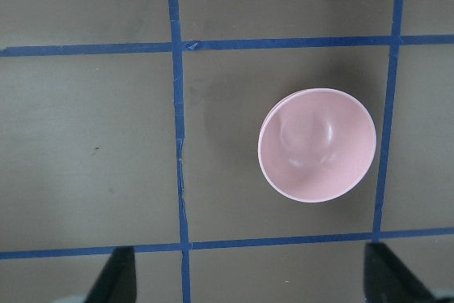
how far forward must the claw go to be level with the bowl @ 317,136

26.5 cm

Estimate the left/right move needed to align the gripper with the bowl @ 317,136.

9.6 cm right

